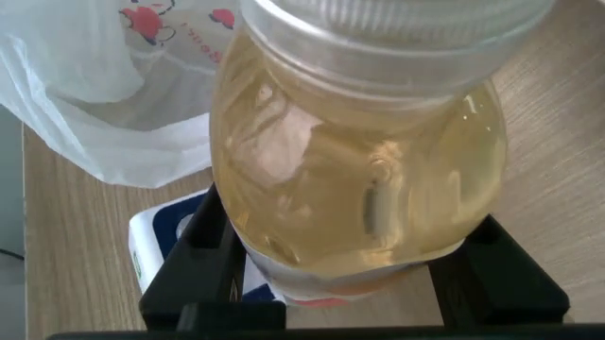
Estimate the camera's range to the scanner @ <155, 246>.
18.1 cm

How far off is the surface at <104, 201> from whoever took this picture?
23.8 cm

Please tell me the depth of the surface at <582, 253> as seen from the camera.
31.1 cm

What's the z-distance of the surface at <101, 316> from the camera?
19.7 cm

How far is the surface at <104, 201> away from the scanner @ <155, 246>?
9.0 cm

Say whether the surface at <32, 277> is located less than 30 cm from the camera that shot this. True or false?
true

